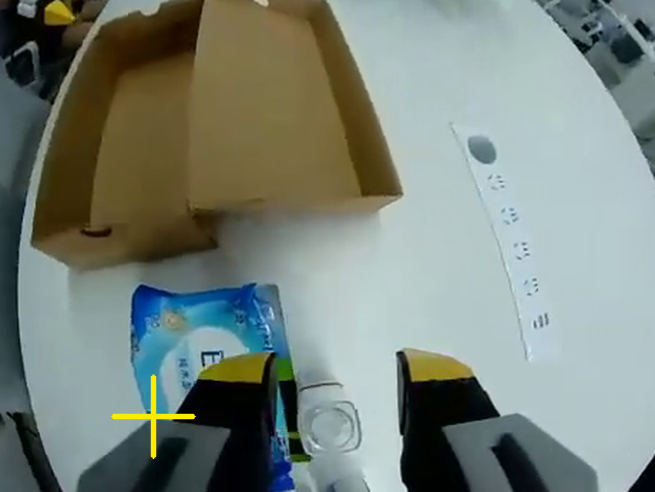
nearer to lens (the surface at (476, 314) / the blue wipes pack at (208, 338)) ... the blue wipes pack at (208, 338)
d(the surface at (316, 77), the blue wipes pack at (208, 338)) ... 278 millimetres
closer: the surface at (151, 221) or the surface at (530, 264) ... the surface at (151, 221)
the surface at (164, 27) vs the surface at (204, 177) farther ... the surface at (164, 27)
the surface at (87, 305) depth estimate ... 228 millimetres
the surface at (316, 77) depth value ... 291 millimetres
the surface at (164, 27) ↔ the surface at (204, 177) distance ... 272 millimetres
